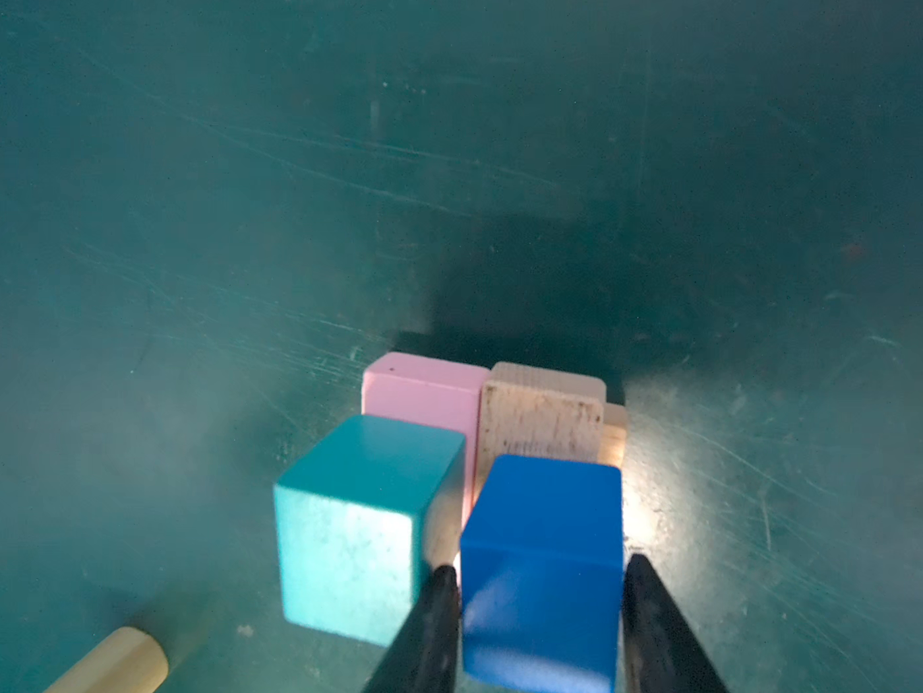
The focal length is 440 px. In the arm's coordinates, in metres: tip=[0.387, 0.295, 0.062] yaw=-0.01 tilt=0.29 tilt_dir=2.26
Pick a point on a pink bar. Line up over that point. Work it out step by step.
Pink bar: at (420, 390)
Spot straight below the gripper: (523, 587)
Error right in the picture ≈ -0.027 m
Error up in the picture ≈ 0.035 m
Picture right, in the arm's axes = (cos(yaw), sin(yaw)) = (cos(-0.01), sin(-0.01)) = (1.000, -0.010)
Picture up, in the arm's axes = (-sin(yaw), cos(yaw)) = (0.010, 1.000)
Move = error right × picture right + error up × picture up = -0.027 × (1.000, -0.010) + 0.035 × (0.010, 1.000) = (-0.027, 0.035) m
New position = tip + move = (0.387, 0.295) + (-0.027, 0.035) = (0.360, 0.330) m
Distance to move = √((-0.027)² + 0.035²) = 0.044 m
Lined up to begin with (within 0.02 m)? 0.044 ≥ 0.02, so no
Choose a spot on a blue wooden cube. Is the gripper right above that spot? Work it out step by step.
Blue wooden cube: at (544, 558)
Spot straight below the gripper: (523, 587)
Error right in the picture ≈ 0.007 m
Error up in the picture ≈ 0.021 m
Picture right, in the arm's axes = (cos(yaw), sin(yaw)) = (cos(-0.01), sin(-0.01)) = (1.000, -0.010)
Picture up, in the arm's axes = (-sin(yaw), cos(yaw)) = (0.010, 1.000)
Move = error right × picture right + error up × picture up = 0.007 × (1.000, -0.010) + 0.021 × (0.010, 1.000) = (0.007, 0.021) m
New position = tip + move = (0.387, 0.295) + (0.007, 0.021) = (0.394, 0.316) m
Distance to move = √(0.007² + 0.021²) = 0.022 m
Lined up (within 0.02 m)? 0.022 ≥ 0.02, so no
